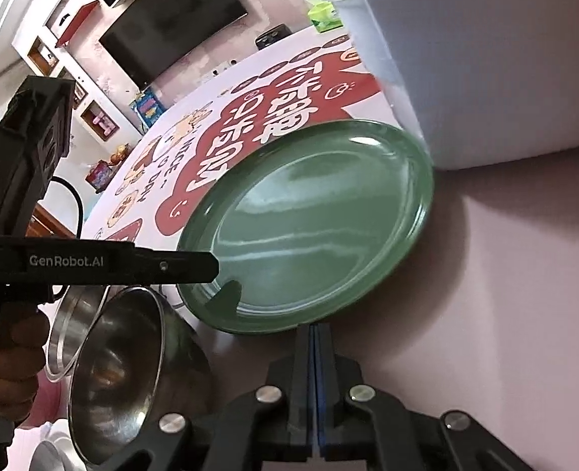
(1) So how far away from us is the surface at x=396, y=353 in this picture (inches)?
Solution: It's about 4.8 inches away.
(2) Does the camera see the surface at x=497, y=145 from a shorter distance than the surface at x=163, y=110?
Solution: Yes
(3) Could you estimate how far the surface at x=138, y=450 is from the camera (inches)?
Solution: That's 2.1 inches.
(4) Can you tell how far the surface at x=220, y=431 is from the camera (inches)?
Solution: Roughly 2.4 inches.
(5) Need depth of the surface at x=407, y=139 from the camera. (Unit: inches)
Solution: Approximately 6.6 inches.
